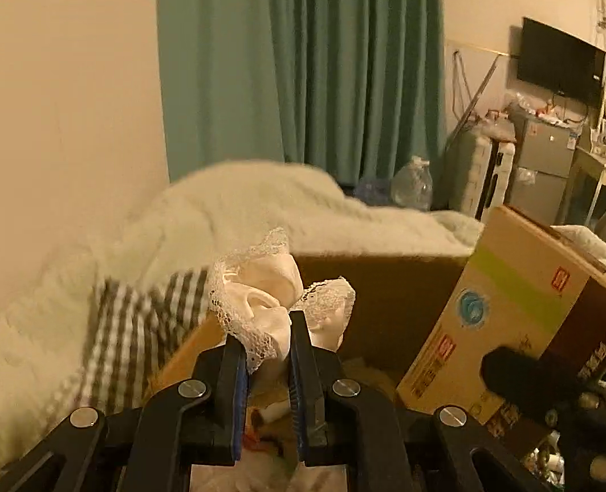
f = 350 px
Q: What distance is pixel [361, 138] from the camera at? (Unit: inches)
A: 83.7
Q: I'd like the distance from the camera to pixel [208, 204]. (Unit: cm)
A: 62.2
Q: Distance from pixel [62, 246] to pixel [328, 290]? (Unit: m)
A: 0.526
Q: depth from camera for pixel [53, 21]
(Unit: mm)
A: 357
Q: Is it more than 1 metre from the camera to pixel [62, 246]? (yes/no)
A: No
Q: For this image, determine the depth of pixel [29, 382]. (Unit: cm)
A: 27.8
